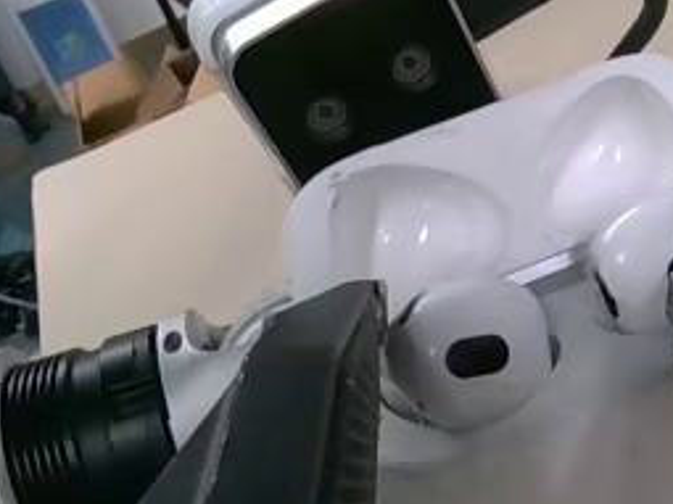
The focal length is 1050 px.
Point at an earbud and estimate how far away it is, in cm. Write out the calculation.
Location: (468, 349)
Endpoints: (469, 281), (469, 428)
Size in the image = 428 − 281 = 147 px
Physical size ≈ 1.7 cm
Distance from the camera = focal length × physical size / size in the image = 1050 × 1.7 / 147 = 12.1 cm
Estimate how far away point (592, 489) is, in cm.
12.3
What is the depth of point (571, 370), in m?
0.117
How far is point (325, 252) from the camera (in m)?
0.113
